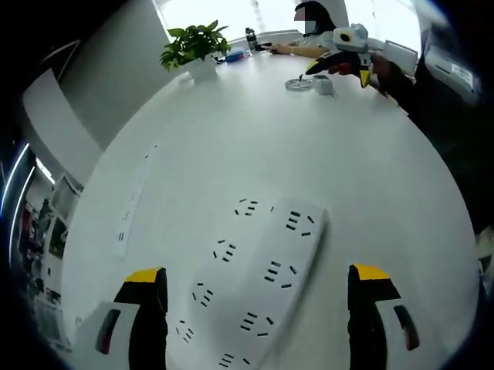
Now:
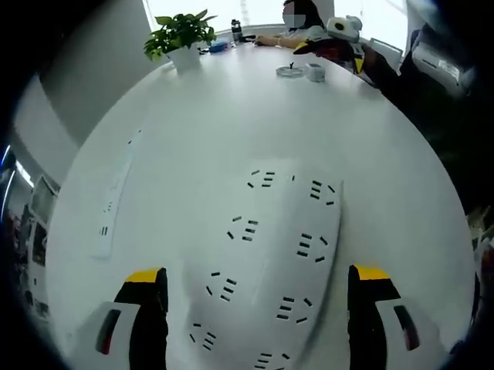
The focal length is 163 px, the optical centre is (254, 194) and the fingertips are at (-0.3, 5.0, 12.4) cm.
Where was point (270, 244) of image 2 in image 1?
[242, 268]
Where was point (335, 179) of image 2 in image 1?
[317, 210]
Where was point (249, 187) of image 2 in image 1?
[235, 214]
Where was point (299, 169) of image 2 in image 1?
[281, 199]
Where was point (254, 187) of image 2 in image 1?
[239, 215]
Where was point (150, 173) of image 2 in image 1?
[162, 190]
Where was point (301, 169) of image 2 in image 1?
[282, 200]
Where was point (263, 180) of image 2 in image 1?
[247, 209]
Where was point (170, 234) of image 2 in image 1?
[175, 246]
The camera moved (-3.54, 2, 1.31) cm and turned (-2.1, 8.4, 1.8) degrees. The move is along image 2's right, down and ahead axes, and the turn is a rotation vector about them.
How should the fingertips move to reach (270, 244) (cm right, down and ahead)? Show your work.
Same point in image 1: (242, 268)
Lens distortion: small
Corrected for the turn = (242, 268) rotated by (2.1, -8.4, -1.8) degrees = (220, 263)
Parallax in x = 220 - 270 = -50 px
Pixels from centre = 220 - 254 = -34 px
Depth = (focal length · move right - pixels from centre · move ahead) / parallax = (163 · (-3.54) - (-34) · 1.31) / (-50) = (-577.02 - (-44.54)) / (-50) = -532.48 / (-50) = 10.6 cm
Right of the camera ≈ 1.1 cm
Down from the camera ≈ 3.4 cm
From the fingertips = (right, down, depth) - fingertips = (1.1, 3.4, 10.6) - (-0.3, 5.0, 12.4) = (1.4, -1.6, -1.8) cm
Between the fingers? maybe
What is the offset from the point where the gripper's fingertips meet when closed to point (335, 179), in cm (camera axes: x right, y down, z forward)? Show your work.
Same point in image 1: (317, 210)
Lens distortion: too large to triangulate
Estimated depth ≈ 13.0 cm
Right of the camera ≈ 7.1 cm
Down from the camera ≈ -1.2 cm
From the fingertips = (right, down, depth) - fingertips = (7.1, -1.2, 13.0) - (-0.3, 5.0, 12.4) = (7.4, -6.2, 0.6) cm
Between the fingers? no
